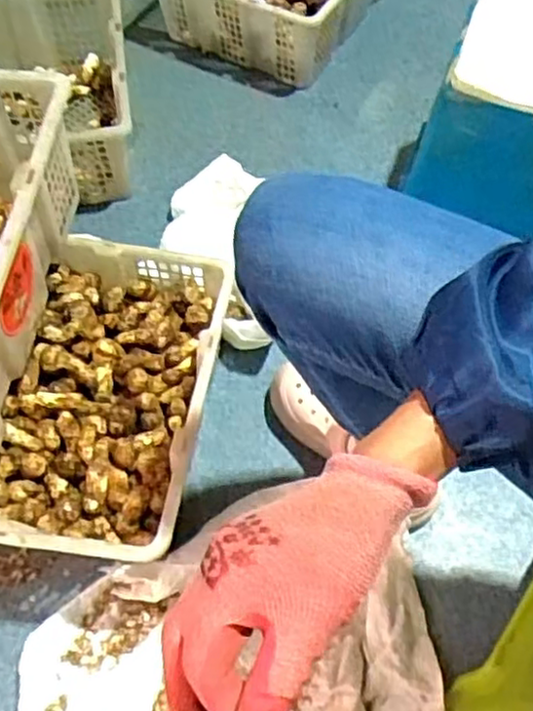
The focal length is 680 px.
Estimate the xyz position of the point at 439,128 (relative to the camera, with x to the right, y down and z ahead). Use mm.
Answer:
(214, -280, 806)

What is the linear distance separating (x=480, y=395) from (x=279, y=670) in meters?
0.158

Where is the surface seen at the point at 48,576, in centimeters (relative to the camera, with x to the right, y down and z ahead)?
(-24.1, 24.4, 81.7)

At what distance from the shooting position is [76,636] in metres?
0.772

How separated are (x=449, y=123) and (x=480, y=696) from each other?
0.624 m

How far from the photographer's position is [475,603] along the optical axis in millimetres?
778

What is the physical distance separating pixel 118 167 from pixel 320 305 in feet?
2.379

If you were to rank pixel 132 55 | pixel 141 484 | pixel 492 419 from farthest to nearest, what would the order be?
pixel 132 55
pixel 141 484
pixel 492 419

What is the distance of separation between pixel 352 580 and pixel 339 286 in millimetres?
173

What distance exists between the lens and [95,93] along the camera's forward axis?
116.0cm

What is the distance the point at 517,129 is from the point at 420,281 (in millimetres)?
487

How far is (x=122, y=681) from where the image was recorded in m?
0.762

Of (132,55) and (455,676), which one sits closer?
(455,676)

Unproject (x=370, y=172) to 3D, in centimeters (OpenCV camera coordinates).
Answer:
(17.2, -30.2, 109.4)

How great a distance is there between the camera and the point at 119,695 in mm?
756

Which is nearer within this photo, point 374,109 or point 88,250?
point 88,250

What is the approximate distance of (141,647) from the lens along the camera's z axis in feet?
2.537

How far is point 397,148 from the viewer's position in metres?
1.113

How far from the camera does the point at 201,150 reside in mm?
1121

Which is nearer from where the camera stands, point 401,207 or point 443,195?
point 401,207

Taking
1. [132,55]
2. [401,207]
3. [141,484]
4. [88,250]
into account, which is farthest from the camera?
[132,55]

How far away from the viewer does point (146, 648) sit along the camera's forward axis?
0.774 m

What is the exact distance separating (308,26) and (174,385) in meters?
0.667
